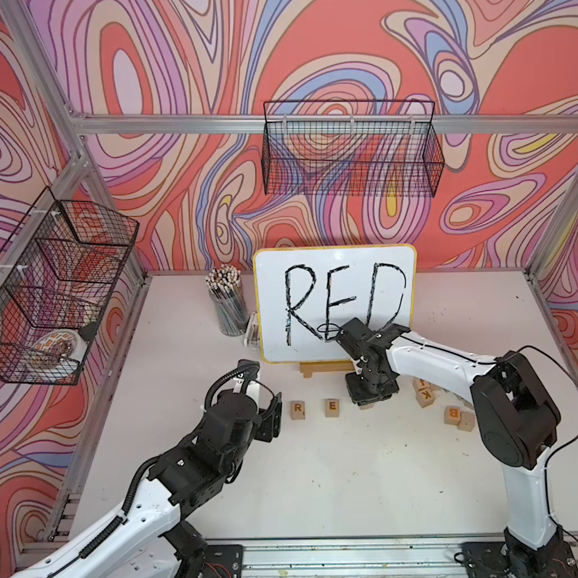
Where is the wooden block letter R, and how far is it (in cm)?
(298, 410), 91.8 cm
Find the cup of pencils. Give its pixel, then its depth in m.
(225, 284), 0.947 m
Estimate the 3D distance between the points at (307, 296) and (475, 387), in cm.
45.2
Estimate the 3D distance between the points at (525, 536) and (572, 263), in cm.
74.3
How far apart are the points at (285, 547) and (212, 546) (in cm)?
13.5
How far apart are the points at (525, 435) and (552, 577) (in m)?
0.41
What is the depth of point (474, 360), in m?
0.57
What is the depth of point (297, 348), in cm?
95.7
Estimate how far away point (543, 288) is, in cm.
123.2
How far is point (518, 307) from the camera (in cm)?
114.7
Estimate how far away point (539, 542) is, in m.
0.63
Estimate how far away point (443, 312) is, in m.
1.13
